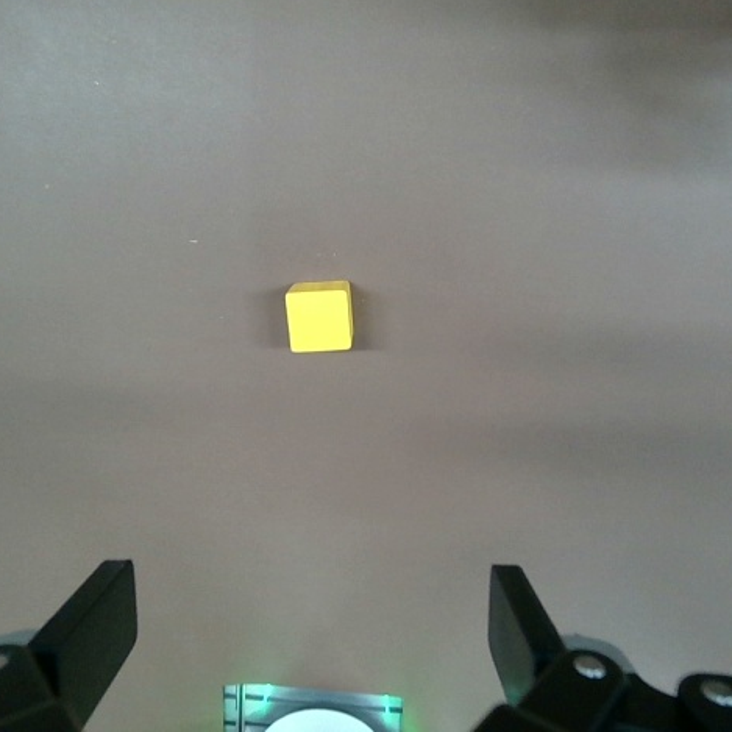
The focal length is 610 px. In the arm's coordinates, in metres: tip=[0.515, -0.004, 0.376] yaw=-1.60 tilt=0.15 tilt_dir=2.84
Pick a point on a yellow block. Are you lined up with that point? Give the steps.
Yellow block: at (317, 306)
Going straight down, the gripper lands at: (358, 314)
Error right in the picture ≈ -0.031 m
Error up in the picture ≈ 0.016 m
Picture right, in the arm's axes = (cos(yaw), sin(yaw)) = (cos(-1.60), sin(-1.60)) = (-0.029, -1.000)
Picture up, in the arm's axes = (-sin(yaw), cos(yaw)) = (1.000, -0.029)
Move = error right × picture right + error up × picture up = -0.031 × (-0.029, -1.000) + 0.016 × (1.000, -0.029) = (0.017, 0.031) m
Target = tip + move = (0.515, -0.004) + (0.017, 0.031) = (0.532, 0.027) m
Distance to move = √(0.017² + 0.031²) = 0.035 m
Lined up (within 0.02 m)? 0.035 ≥ 0.02, so no
